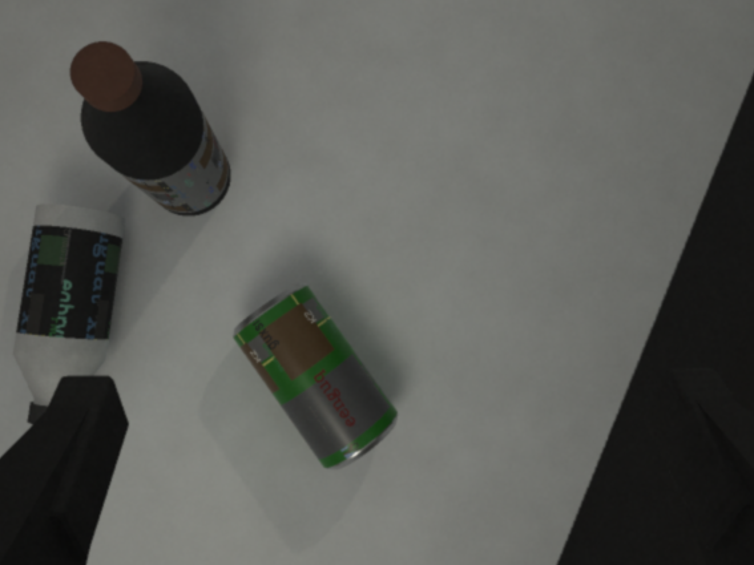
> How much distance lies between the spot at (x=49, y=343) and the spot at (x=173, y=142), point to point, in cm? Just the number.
17.4
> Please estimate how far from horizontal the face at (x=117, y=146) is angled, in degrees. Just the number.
64
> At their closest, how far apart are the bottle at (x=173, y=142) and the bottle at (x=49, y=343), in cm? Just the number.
2.4
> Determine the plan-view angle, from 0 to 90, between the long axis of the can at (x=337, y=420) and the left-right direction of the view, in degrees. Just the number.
54
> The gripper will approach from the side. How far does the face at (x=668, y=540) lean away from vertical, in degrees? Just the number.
0
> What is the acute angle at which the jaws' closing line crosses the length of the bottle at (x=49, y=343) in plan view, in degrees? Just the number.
84
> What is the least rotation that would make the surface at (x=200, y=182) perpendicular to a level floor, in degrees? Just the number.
0
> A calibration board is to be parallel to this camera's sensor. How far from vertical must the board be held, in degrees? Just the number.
83
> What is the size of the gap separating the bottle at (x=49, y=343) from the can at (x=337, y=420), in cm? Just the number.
9.0
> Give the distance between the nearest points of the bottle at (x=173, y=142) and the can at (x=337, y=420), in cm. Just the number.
9.1
